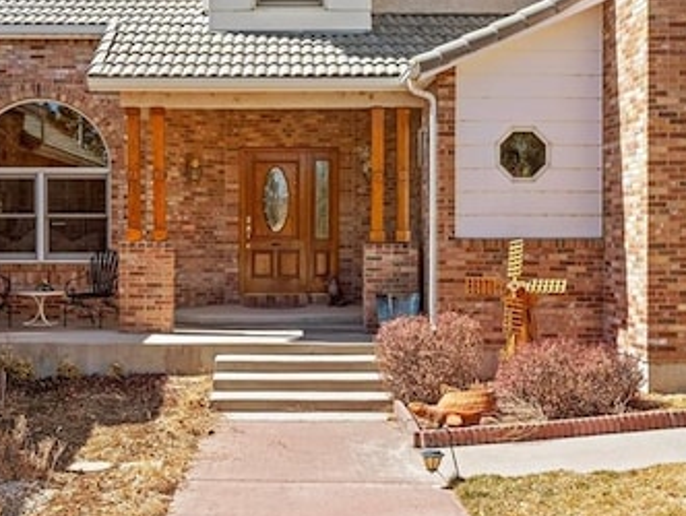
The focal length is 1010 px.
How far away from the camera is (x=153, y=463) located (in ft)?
26.4

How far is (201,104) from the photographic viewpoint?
492 inches

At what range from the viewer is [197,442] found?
28.9 feet

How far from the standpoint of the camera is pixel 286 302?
48.5 ft

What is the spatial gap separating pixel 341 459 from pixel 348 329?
4.29 meters

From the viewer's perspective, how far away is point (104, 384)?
11.1m

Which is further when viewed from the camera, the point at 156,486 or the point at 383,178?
the point at 383,178

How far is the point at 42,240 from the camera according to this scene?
1423cm

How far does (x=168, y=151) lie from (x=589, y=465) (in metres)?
8.57

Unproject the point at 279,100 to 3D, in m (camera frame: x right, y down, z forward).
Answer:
(-0.80, -2.00, 12.66)

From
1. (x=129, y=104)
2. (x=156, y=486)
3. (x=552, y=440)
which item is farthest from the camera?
(x=129, y=104)

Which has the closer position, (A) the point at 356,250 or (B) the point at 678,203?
(B) the point at 678,203

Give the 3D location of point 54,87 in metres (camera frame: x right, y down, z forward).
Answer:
(-4.02, -2.38, 13.84)

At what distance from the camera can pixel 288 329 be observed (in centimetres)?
1248

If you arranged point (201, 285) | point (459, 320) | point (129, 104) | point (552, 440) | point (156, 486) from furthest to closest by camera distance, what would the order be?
point (201, 285), point (129, 104), point (459, 320), point (552, 440), point (156, 486)

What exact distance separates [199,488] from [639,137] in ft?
19.0

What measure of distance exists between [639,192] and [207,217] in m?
6.68

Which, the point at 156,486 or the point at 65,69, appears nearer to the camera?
the point at 156,486

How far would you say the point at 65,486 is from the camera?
7357mm

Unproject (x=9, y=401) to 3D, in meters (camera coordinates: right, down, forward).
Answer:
(-3.48, 1.49, 10.44)

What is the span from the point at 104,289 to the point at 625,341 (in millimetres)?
6715

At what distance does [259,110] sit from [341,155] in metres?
1.53

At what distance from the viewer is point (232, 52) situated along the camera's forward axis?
501 inches
